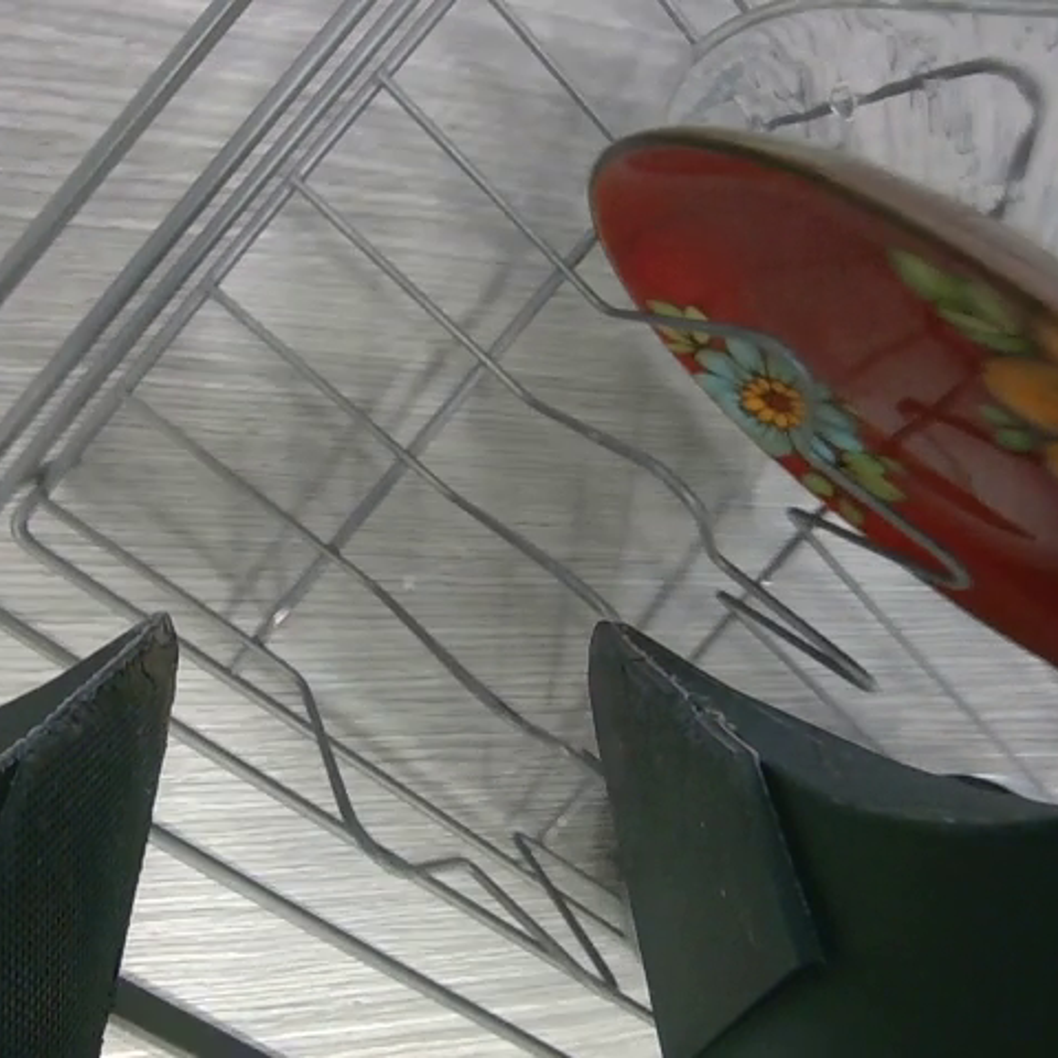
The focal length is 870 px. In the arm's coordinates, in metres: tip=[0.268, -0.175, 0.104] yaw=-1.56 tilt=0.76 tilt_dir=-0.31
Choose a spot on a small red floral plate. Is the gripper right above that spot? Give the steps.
Small red floral plate: at (933, 386)
Spot straight below the gripper: (298, 550)
Error right in the picture ~ 0.076 m
Error up in the picture ~ 0.043 m
Picture right, in the arm's axes = (cos(yaw), sin(yaw)) = (cos(-1.56), sin(-1.56)) = (0.011, -1.000)
Picture up, in the arm's axes = (-sin(yaw), cos(yaw)) = (1.000, 0.011)
Move = error right * picture right + error up * picture up = 0.076 * (0.011, -1.000) + 0.043 * (1.000, 0.011) = (0.044, -0.076) m
Goal = tip + move = (0.268, -0.175) + (0.044, -0.076) = (0.312, -0.251) m
Length of the move = sqrt(0.044**2 + (-0.076)**2) = 0.088 m
Lined up (within 0.02 m)? 0.088 >= 0.02, so no
